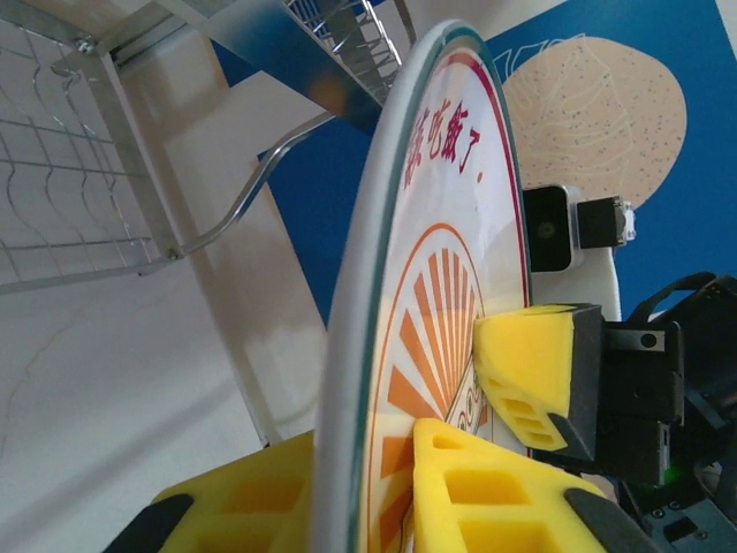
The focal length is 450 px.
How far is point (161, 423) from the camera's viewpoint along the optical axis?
503 mm

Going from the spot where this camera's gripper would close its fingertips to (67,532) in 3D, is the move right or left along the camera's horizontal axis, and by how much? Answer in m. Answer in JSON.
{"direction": "left", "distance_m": 0.253}

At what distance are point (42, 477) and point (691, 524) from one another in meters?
0.464

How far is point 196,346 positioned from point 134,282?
116 mm

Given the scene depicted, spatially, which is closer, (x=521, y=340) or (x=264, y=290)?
(x=521, y=340)

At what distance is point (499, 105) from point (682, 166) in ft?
1.866

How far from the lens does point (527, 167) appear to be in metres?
0.602

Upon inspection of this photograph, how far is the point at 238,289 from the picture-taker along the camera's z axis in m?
0.724

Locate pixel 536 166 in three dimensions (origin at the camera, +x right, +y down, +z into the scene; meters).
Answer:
(0.222, -0.145, 0.600)

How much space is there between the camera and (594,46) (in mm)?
566

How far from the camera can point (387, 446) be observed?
0.240 feet

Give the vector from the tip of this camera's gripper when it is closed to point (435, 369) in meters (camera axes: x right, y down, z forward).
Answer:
(0.014, -0.014, 0.010)

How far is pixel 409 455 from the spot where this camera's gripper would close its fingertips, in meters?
0.013

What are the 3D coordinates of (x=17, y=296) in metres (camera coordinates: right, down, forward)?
(-0.319, 0.019, 0.406)

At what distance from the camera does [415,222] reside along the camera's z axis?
0.301 ft

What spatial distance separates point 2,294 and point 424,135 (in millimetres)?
457

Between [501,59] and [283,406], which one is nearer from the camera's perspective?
[501,59]

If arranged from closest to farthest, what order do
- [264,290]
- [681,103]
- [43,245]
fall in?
[43,245] → [681,103] → [264,290]

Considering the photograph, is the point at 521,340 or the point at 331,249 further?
the point at 331,249

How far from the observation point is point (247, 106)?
68.5 cm

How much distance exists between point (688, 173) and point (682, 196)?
0.029 m

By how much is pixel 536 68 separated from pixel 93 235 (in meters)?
0.563

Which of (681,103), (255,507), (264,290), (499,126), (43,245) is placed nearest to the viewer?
(255,507)

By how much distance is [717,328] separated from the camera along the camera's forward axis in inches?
9.02

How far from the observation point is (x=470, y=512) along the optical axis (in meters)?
0.059

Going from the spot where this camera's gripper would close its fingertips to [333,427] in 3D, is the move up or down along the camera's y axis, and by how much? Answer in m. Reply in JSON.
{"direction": "up", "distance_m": 0.018}

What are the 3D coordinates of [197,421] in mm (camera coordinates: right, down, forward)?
(-211, 179, 554)
